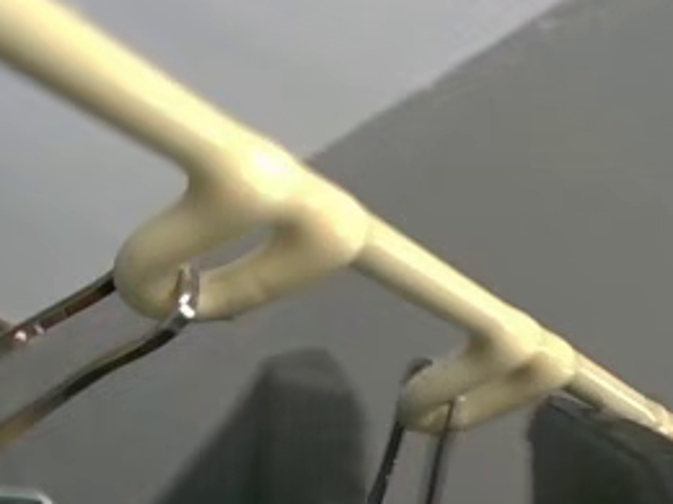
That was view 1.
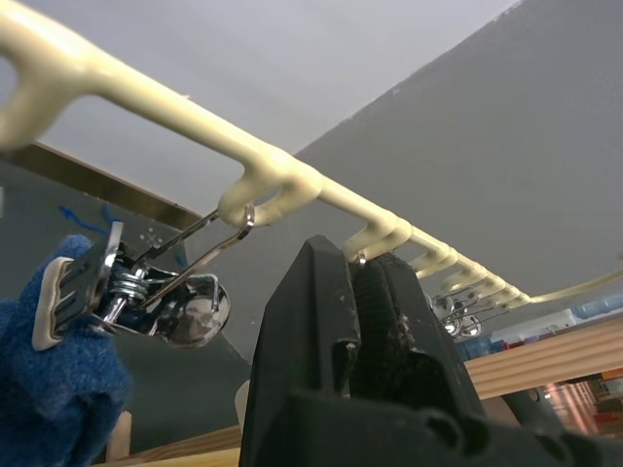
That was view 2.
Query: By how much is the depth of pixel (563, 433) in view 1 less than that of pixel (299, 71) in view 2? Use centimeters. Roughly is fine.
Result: 69
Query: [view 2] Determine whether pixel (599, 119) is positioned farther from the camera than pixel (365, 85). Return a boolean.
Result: False
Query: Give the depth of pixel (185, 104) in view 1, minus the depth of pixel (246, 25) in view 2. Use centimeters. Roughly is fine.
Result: -57
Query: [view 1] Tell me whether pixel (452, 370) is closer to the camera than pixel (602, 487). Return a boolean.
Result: False
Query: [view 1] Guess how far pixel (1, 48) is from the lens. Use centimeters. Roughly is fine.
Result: 10
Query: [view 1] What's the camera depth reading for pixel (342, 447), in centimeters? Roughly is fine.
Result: 8
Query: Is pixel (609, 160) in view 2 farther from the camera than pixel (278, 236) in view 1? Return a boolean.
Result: True
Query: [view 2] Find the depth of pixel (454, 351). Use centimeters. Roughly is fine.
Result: 7
